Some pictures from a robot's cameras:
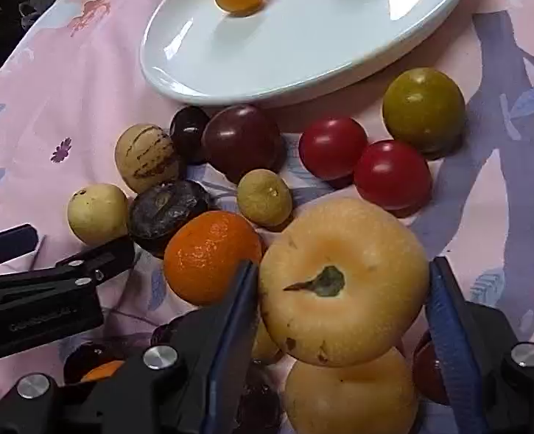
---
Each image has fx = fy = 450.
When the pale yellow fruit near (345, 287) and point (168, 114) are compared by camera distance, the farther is point (168, 114).
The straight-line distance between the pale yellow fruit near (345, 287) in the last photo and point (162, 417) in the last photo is 5.7 cm.
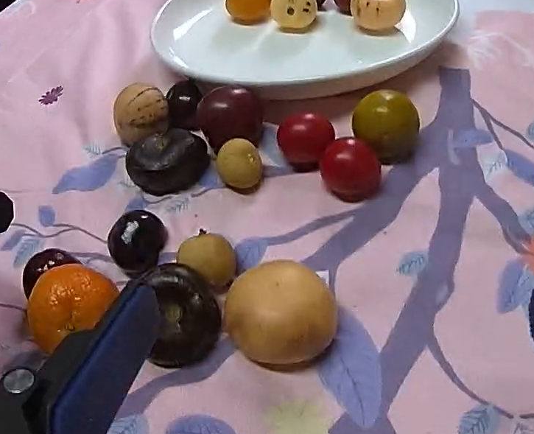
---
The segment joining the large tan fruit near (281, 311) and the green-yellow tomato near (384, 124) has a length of 12.1 cm.
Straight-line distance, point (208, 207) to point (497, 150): 17.1 cm.
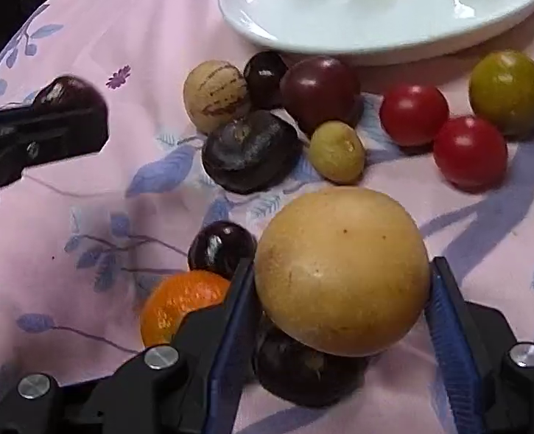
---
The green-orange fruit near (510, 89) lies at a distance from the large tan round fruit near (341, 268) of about 12.8 cm.
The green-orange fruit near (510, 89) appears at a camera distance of 16.7 cm.
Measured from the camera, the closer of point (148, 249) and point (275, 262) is point (275, 262).
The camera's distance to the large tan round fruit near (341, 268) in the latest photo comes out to 9.9 cm.
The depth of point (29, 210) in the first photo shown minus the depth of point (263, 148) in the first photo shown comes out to 10.8 cm.
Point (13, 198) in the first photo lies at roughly 35.3 cm from the camera.
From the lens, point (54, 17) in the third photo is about 48.7 cm away.
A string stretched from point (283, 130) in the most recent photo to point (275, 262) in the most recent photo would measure 12.4 cm.
